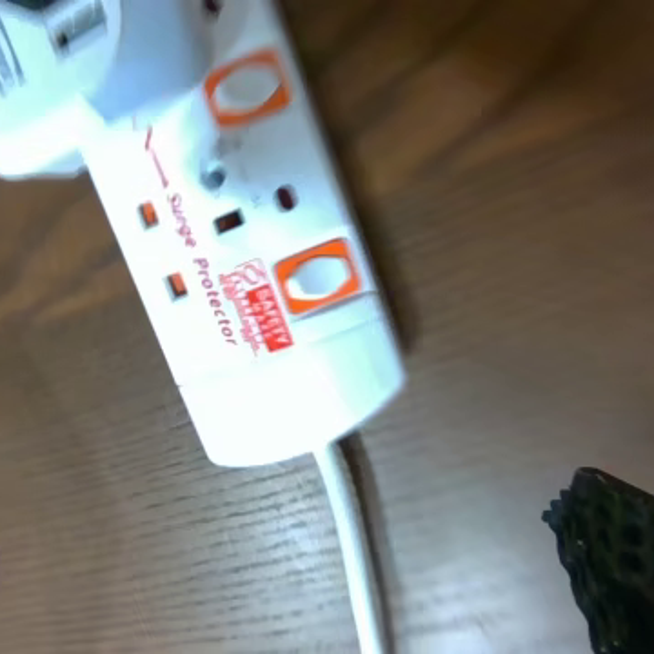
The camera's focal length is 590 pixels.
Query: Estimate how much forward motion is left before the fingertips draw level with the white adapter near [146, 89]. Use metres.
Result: 0.08 m or so.
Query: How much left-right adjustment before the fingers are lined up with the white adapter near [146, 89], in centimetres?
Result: 2 cm left, approximately.
